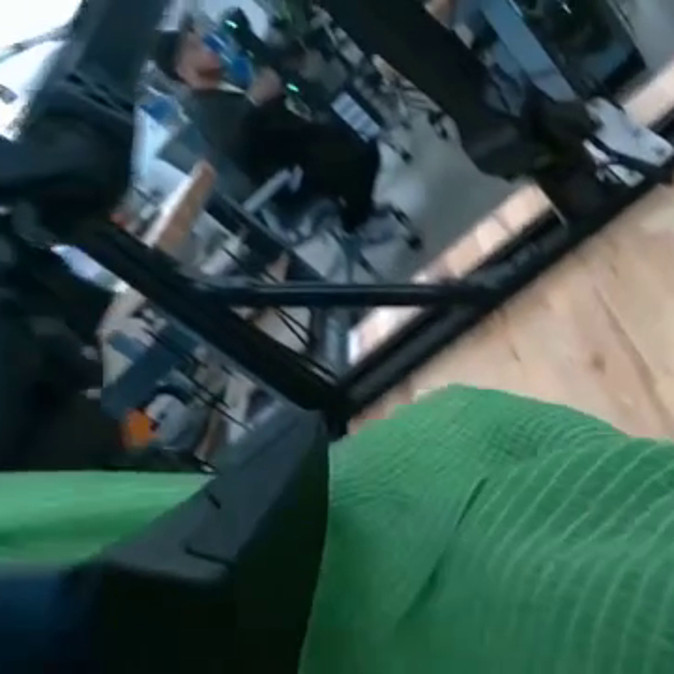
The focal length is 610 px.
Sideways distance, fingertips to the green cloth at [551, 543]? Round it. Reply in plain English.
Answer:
In the left-right direction, the green cloth at [551, 543] is displaced from the claw by 1cm right.
